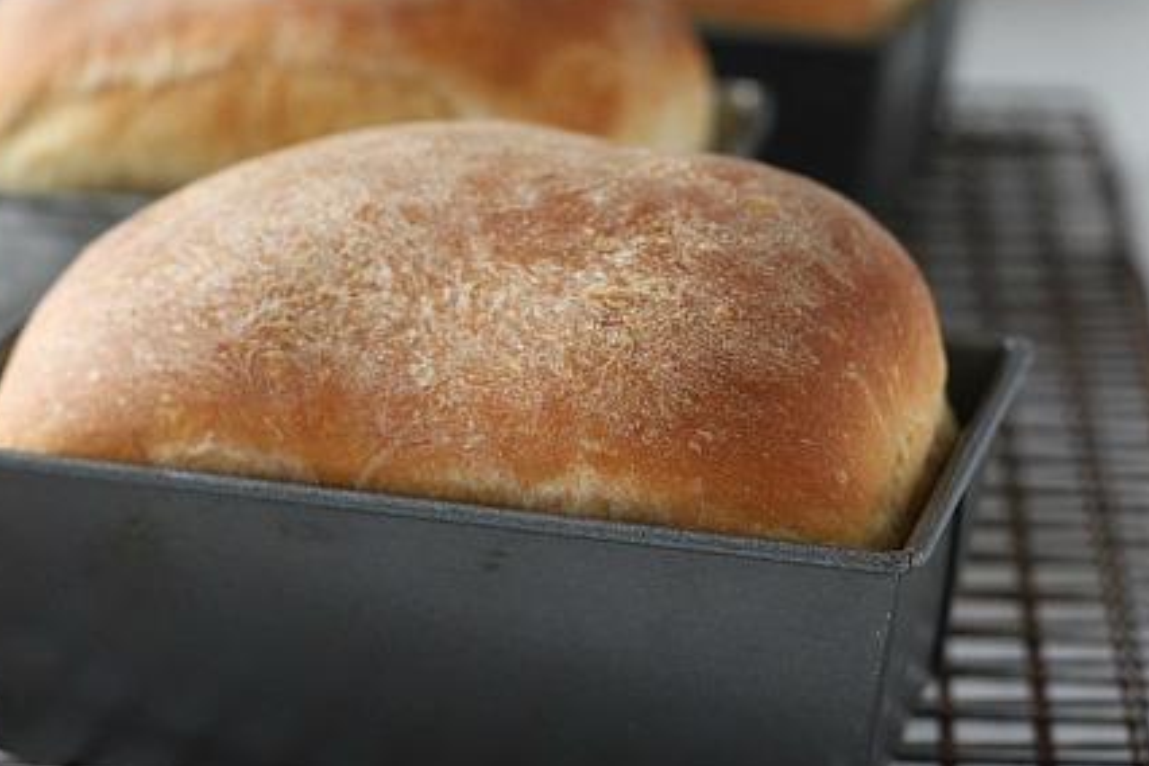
Looking through the camera, the bread top dome at (503, 333) is about 86.3 cm away.
The metal loaf pan at (446, 643) is at a depth of 85.4 cm.
The distance between the lens and the point at (508, 79) is 103.9 cm.
Taking depth into account, the metal loaf pan at (446, 643) and the point at (508, 79) are 21.8 cm apart.
The range from the camera to the point at (370, 254) is 88.1 cm.
